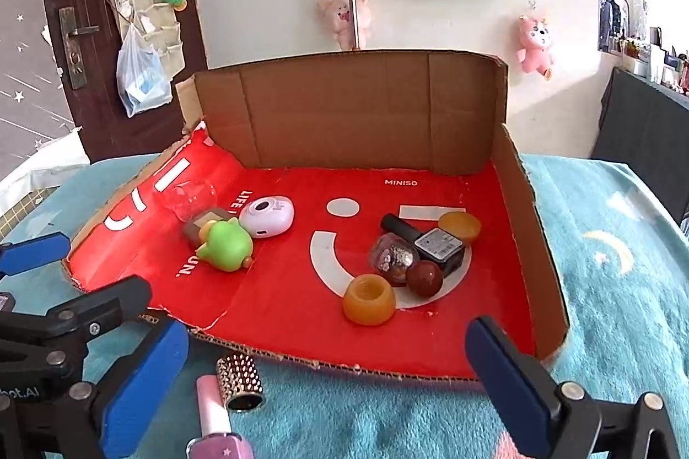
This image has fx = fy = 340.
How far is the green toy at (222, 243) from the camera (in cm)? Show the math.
True size ≈ 4.1 cm
Edges: (219, 221), (228, 271)
Size in pixels = √((228 - 219)² + (271 - 221)²) = 51 px
Distance = focal length · true size / size in pixels = 340 · 4.1 / 51 = 27.3 cm
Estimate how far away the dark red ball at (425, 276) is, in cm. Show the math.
True size ≈ 2.5 cm
Edges: (411, 291), (437, 265)
Size in pixels = √((437 - 411)² + (291 - 265)²) = 37 px
Distance = focal length · true size / size in pixels = 340 · 2.5 / 37 = 23.0 cm
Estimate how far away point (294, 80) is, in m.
0.346
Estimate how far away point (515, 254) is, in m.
0.220
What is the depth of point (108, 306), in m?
0.113
